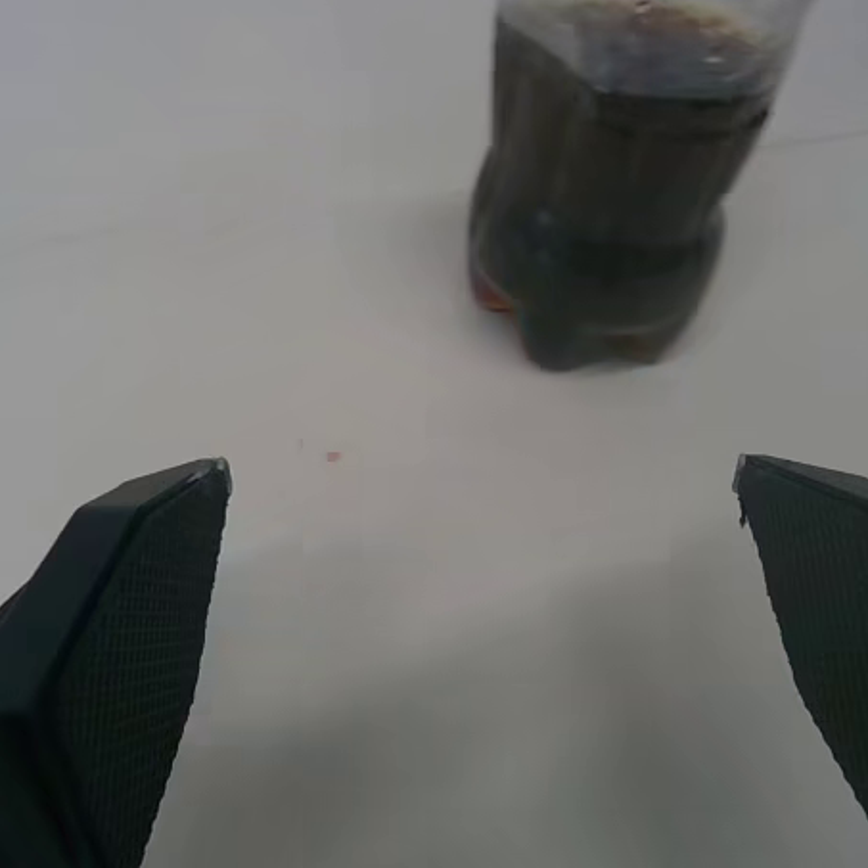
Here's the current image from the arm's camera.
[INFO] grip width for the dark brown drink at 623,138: 5.2cm
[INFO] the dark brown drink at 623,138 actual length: 7.6cm
